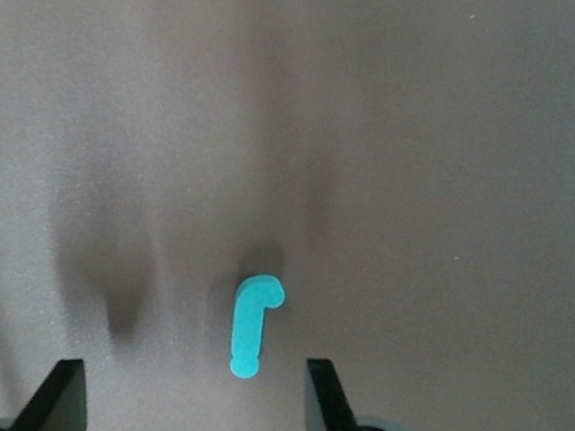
Farther one, the point at column 41, row 118 or the point at column 544, row 211? Answer: point at column 544, row 211
Farther one, the point at column 78, row 420 or the point at column 199, row 323? Answer: point at column 199, row 323
The point at column 251, row 299 is how far from the camera? Measure in inches. Leave out the unit. Answer: 6.9
Please report the distance between the lens and the point at column 81, row 224. Measure in inches. Leave out the unit. Answer: 6.7
How far does the camera sit from the point at column 93, row 41? Measure in inches. Leave out the unit. Answer: 6.3
What is the Euclidean distance between the point at column 251, row 299 and the point at column 199, row 323? Measure in inches. Leave out the unit. Answer: 0.8
